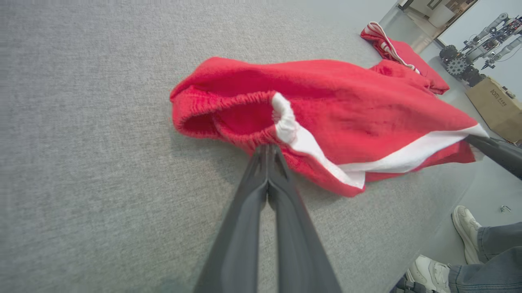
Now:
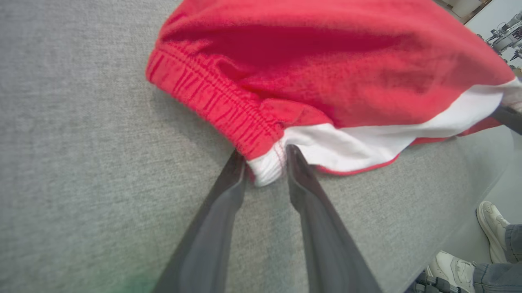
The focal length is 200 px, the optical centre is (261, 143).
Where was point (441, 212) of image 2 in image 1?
[410, 235]
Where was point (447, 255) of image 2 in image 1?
[426, 258]
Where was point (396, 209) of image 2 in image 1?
[373, 237]
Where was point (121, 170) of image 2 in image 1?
[172, 233]
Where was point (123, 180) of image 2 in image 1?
[174, 241]
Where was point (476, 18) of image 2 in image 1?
[450, 29]
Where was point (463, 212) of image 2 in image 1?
[429, 232]
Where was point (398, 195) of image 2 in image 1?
[374, 226]
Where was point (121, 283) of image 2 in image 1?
out of view
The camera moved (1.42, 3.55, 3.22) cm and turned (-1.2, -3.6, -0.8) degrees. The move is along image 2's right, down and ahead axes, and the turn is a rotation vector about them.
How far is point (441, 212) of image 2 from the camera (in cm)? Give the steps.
Match in image 1: (410, 235)
Lens distortion: too large to triangulate
Estimated depth: about 16.0 cm
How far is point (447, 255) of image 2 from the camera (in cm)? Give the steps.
Match in image 1: (426, 258)
Lens distortion: too large to triangulate
Estimated depth: about 51.3 cm
